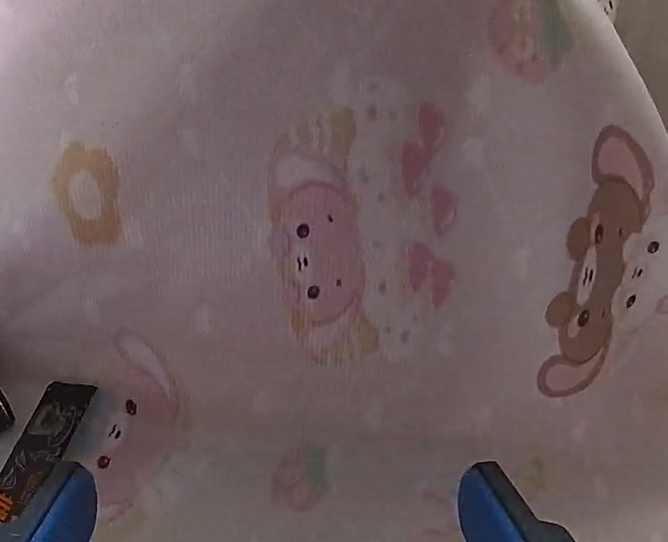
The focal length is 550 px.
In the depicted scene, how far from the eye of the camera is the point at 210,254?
0.176m

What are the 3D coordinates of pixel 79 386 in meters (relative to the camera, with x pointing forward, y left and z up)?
(0.204, 0.104, -0.046)

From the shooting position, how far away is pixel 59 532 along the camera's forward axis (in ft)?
0.263

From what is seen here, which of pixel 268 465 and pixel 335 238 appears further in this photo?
pixel 268 465

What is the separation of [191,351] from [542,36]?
162 mm

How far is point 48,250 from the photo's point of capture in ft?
0.582

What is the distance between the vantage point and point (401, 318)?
0.187 metres

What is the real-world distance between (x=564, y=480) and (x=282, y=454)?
4.78 inches

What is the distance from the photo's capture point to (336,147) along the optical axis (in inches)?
6.29

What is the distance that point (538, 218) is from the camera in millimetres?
169

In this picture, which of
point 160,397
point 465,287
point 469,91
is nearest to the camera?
point 469,91

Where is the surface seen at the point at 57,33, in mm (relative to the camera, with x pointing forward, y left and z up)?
(144, 84, 77)

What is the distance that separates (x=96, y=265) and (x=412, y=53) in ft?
0.412

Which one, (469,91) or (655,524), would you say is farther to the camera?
(655,524)

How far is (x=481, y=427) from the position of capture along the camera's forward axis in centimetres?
20.6

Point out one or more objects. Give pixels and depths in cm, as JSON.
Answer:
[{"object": "pink bear-print pillow", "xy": [233, 122], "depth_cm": 15.6}, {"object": "sachet", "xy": [31, 448], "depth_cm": 17.4}]

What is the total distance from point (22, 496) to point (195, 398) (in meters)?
0.078

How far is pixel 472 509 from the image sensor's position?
102 millimetres
